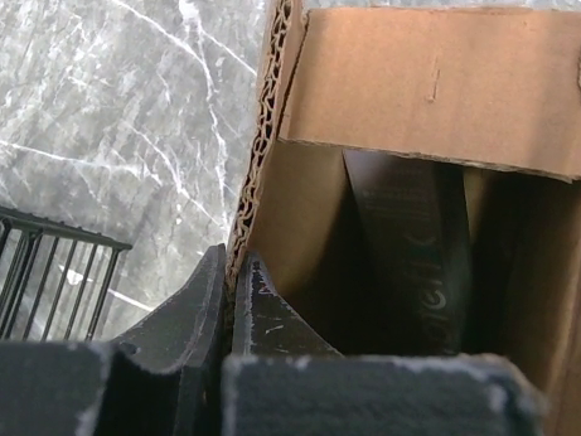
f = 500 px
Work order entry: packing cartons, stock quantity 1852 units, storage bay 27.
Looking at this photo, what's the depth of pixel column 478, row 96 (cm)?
13.9 cm
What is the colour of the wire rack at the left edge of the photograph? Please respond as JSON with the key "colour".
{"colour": "black"}
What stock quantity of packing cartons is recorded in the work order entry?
The recorded stock quantity is 1852 units.
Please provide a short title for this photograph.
Gripper at a Carton's Edge
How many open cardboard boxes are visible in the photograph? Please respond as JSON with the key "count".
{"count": 1}
